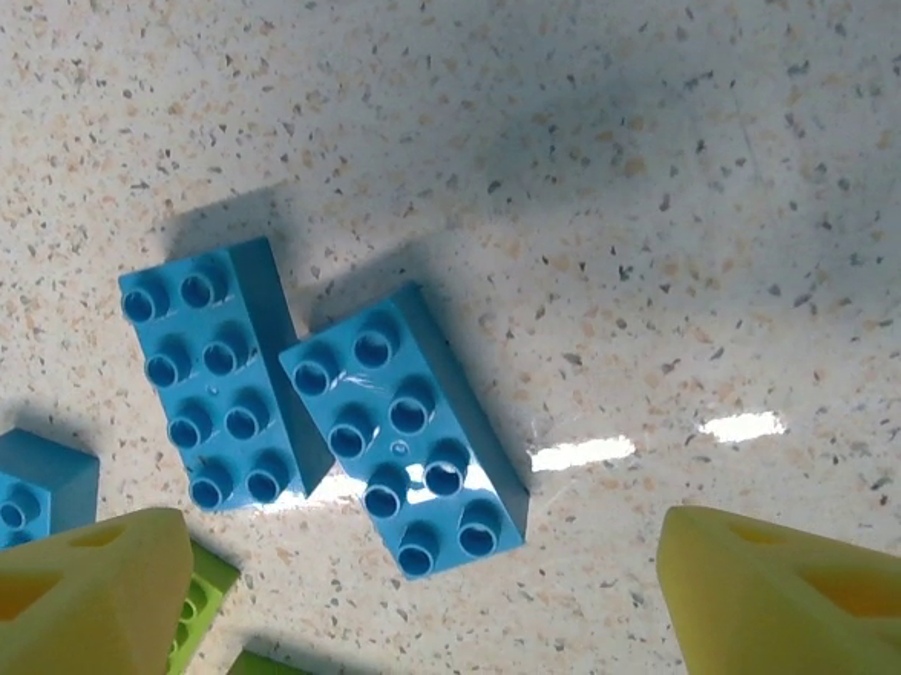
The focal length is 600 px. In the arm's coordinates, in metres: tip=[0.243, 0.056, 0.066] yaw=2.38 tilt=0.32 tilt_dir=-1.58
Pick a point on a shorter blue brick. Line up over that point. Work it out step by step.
Shorter blue brick: pixel (23, 487)
Where the gripper would land: (461, 432)
Error right in the image ≈ -0.124 m
Error up in the image ≈ -0.028 m
Image right, in the arm's axes = (cos(yaw), sin(yaw)) = (cos(2.38), sin(2.38)) = (-0.724, 0.690)
Image up, in the arm's axes = (-sin(yaw), cos(yaw)) = (-0.690, -0.724)
Move = error right * image right + error up * image up = -0.124 * (-0.724, 0.690) + (-0.028) * (-0.690, -0.724) = (0.109, -0.065) m
Goal = tip + move = (0.243, 0.056) + (0.109, -0.065) = (0.352, -0.009) m
Distance to move = sqrt(0.109^2 + (-0.065)^2) = 0.127 m
Already lined up (within 0.02 m)? 0.127 >= 0.02, so no
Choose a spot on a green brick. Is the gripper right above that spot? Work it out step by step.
Green brick: pixel (215, 576)
Where the gripper would land: (461, 432)
Error right in the image ≈ -0.074 m
Error up in the image ≈ -0.058 m
Image right, in the arm's axes = (cos(yaw), sin(yaw)) = (cos(2.38), sin(2.38)) = (-0.724, 0.690)
Image up, in the arm's axes = (-sin(yaw), cos(yaw)) = (-0.690, -0.724)
Move = error right * image right + error up * image up = -0.074 * (-0.724, 0.690) + (-0.058) * (-0.690, -0.724) = (0.094, -0.009) m
Goal = tip + move = (0.243, 0.056) + (0.094, -0.009) = (0.337, 0.047) m
Distance to move = sqrt(0.094^2 + (-0.009)^2) = 0.094 m
Lined up (within 0.02 m)? 0.094 >= 0.02, so no
